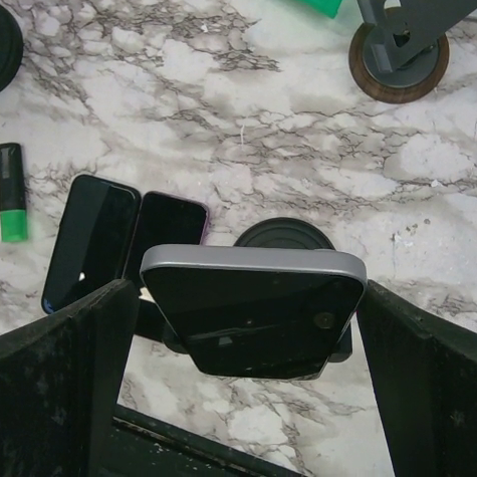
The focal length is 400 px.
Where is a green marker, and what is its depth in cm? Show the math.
Location: (13, 225)
Endpoints: (9, 143), (14, 241)
Size in pixels = sqrt((14 - 9)**2 + (241 - 143)**2) = 98 px
Physical size ~ 10.3 cm
Distance = focal length * physical size / size in pixels = 400 * 10.3 / 98 = 42.0 cm
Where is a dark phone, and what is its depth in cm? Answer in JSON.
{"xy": [170, 220], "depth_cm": 39.2}
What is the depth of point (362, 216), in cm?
38.3
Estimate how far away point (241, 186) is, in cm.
39.6
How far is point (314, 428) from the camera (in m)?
0.384
